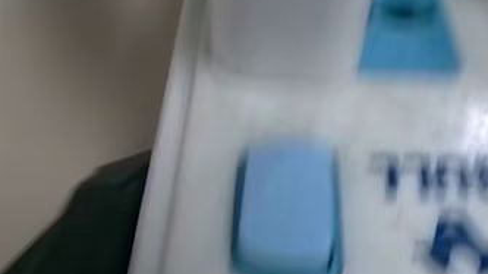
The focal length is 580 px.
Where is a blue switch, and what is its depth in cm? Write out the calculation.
Pixel: (283, 210)
Edge pixels: (235, 210), (337, 210)
Size in the image = 337 − 235 = 102 px
Real size ≈ 1.2 cm
Depth = focal length × real size ÷ size in the image = 580 × 1.2 ÷ 102 = 6.8 cm
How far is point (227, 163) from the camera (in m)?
0.08
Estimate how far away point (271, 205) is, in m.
0.07
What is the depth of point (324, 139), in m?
0.08
